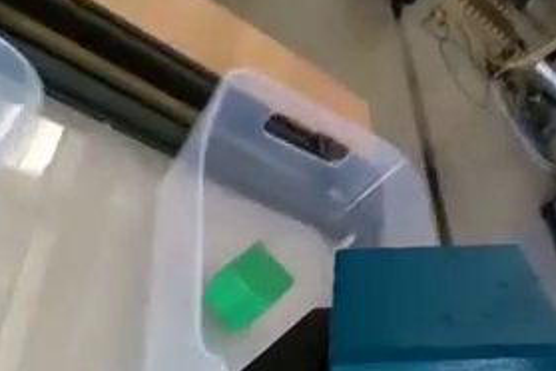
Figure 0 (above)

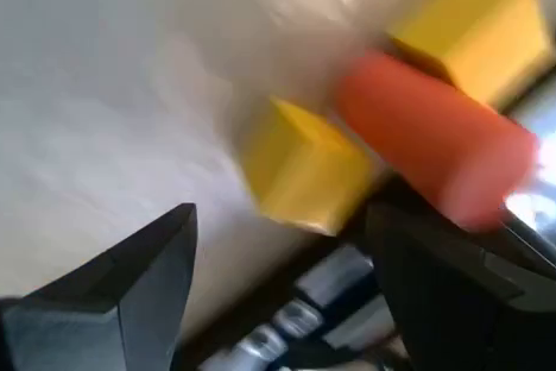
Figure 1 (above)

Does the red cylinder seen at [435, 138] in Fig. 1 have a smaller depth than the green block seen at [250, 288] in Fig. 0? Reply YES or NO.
YES.
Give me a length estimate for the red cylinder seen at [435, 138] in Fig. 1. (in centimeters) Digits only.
6.4
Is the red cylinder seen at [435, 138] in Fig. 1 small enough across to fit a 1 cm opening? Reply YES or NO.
NO.
